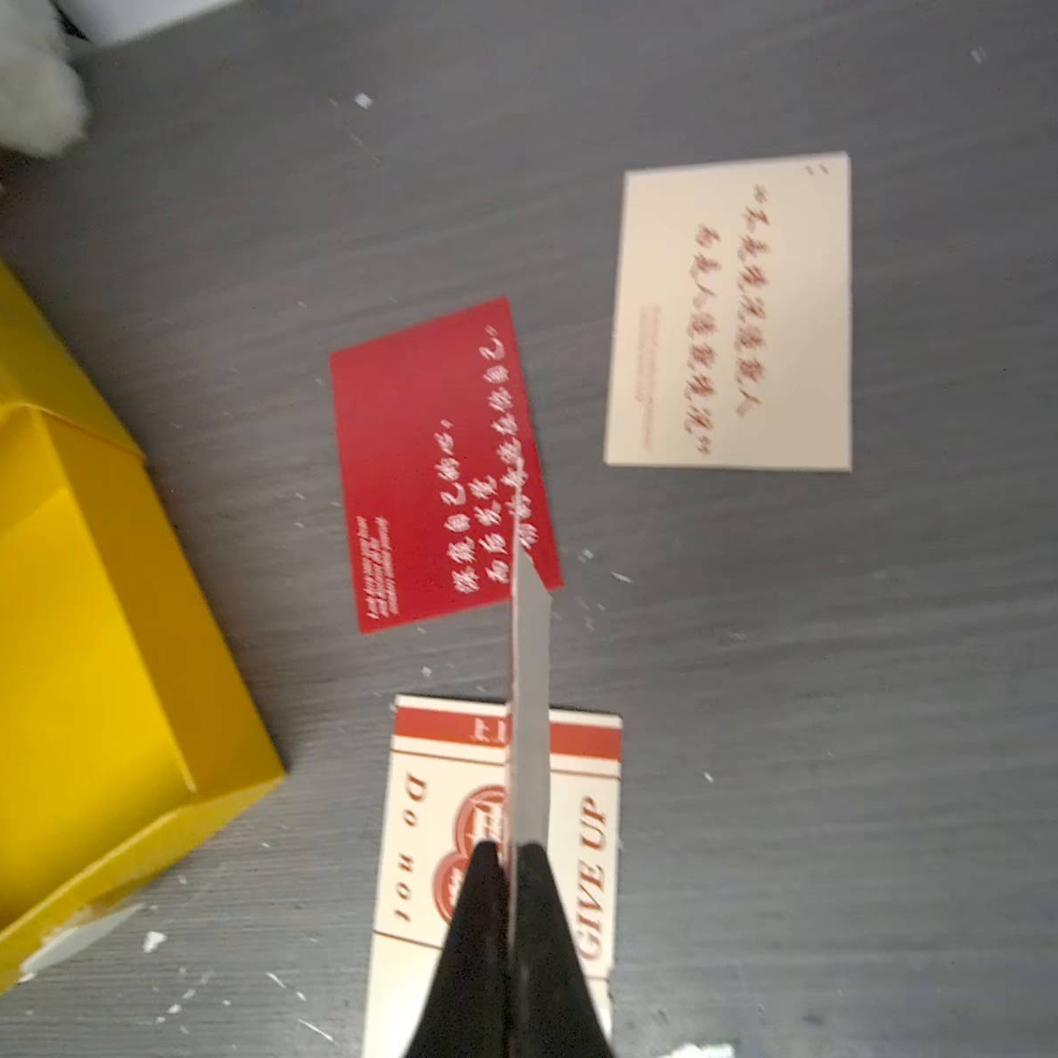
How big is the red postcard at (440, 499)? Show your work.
True span ≈ 13.6 cm
Opposite edges: (408, 330), (462, 609)
Span in pixels = √((462 - 408)² + (609 - 330)²) = 284 px
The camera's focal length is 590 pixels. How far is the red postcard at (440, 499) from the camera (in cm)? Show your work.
Distance from the camera = focal length × true span / span in pixels = 590 × 13.6 / 284 = 28.3 cm
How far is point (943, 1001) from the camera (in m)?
0.20
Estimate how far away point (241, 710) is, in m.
0.27
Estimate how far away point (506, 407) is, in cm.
28.1
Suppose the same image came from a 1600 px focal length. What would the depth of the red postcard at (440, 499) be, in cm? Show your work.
Distance from the camera = focal length × true span / span in pixels = 1600 × 13.6 / 284 = 76.6 cm
